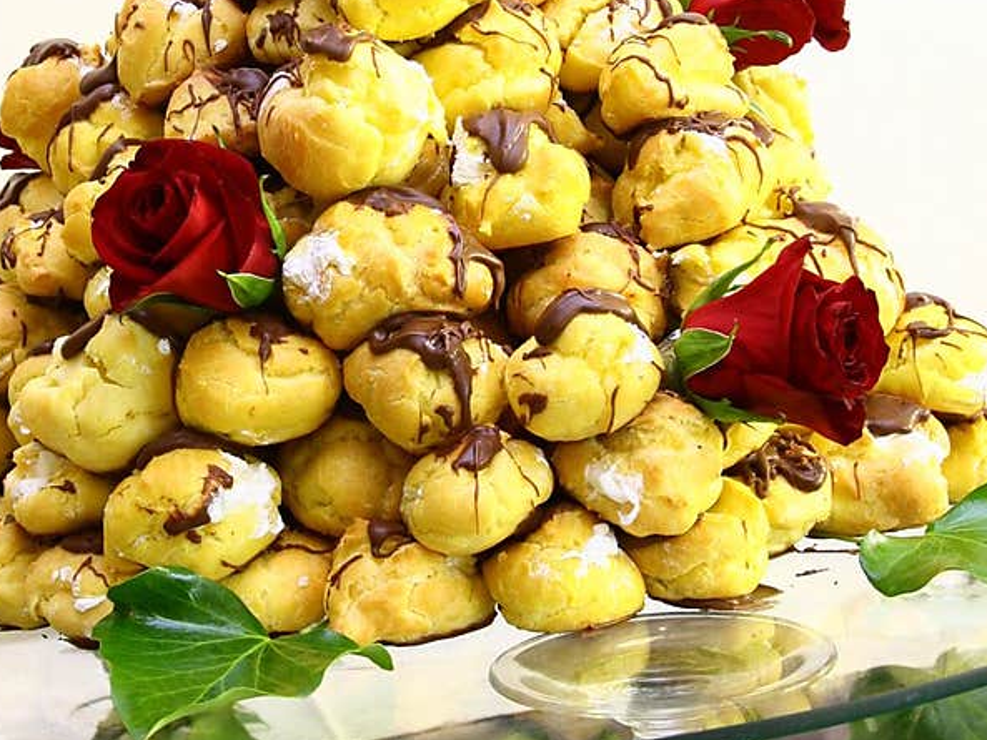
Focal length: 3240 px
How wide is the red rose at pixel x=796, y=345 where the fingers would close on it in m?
Around 0.048 meters

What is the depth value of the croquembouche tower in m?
Around 0.872 meters

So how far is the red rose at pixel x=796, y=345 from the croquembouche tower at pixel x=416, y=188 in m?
Around 0.119 meters

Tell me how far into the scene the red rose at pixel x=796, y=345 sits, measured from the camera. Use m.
Around 0.812 meters

